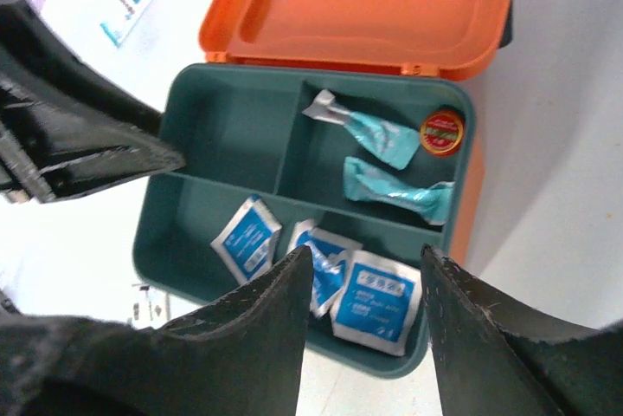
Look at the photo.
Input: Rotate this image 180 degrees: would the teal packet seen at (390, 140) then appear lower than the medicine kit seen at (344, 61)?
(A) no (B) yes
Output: A
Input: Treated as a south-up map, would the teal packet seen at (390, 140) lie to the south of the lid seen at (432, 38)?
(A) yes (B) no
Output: B
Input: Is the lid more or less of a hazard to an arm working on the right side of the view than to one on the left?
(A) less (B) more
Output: B
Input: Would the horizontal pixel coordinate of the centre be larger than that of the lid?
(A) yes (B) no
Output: B
